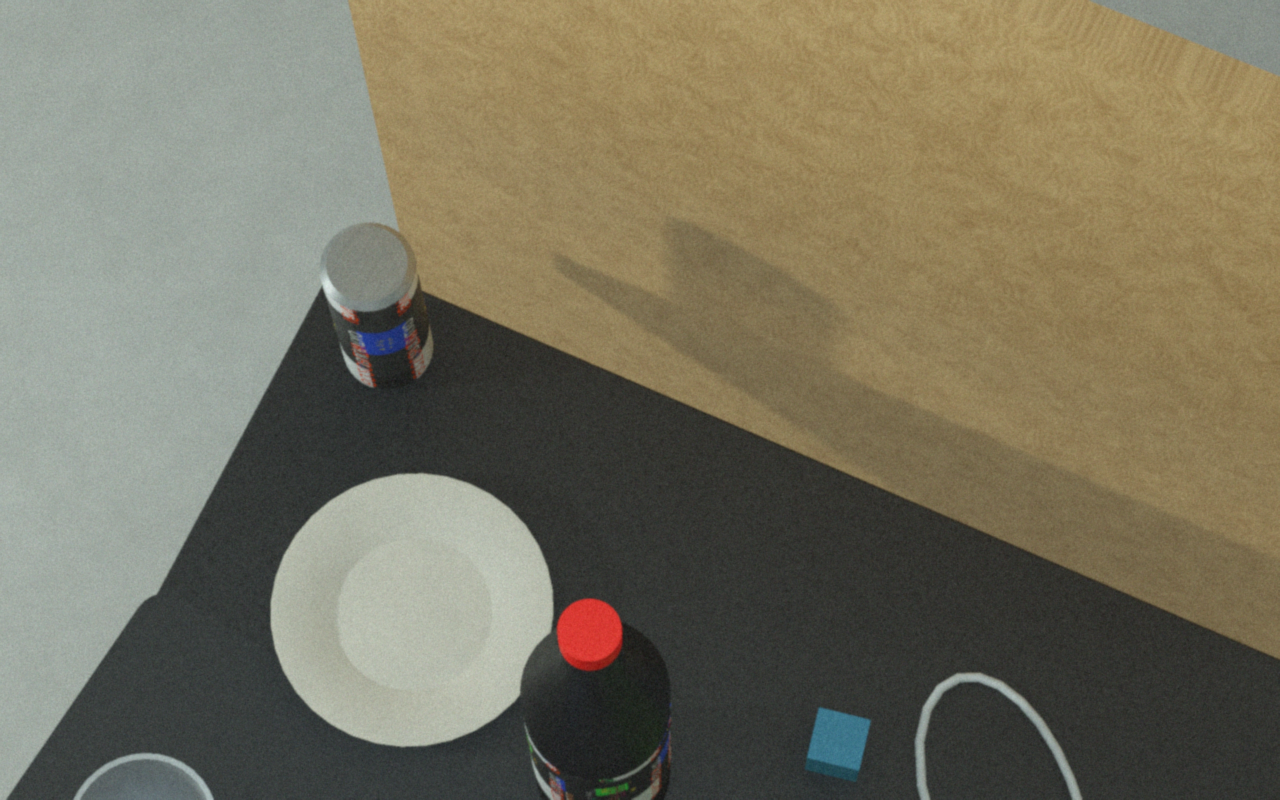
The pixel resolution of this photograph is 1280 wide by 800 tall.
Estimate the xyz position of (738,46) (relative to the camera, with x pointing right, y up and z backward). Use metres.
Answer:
(0.049, 0.174, -1.435)

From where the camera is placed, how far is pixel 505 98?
5.324ft

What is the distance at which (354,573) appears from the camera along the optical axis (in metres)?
1.674

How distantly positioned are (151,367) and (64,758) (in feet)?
2.836

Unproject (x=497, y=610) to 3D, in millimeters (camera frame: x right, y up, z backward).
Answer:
(-82, -120, -1664)

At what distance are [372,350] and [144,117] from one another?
3.178 feet

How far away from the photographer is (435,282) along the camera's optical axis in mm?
1961

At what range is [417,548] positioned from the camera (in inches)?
66.09

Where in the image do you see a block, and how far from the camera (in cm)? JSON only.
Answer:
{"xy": [837, 744], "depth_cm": 161.2}

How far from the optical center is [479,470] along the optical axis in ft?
5.574

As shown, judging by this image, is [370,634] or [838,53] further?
[370,634]

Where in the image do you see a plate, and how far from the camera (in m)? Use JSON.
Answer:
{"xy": [410, 609], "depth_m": 1.666}

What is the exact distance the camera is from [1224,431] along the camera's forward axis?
159.9 cm

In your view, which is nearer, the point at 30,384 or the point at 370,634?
the point at 370,634

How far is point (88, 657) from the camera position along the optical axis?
7.827ft

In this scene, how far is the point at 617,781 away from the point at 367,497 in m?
0.273

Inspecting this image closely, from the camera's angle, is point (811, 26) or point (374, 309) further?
point (374, 309)

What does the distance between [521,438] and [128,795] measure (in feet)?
1.024

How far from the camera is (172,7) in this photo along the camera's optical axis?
2587 millimetres
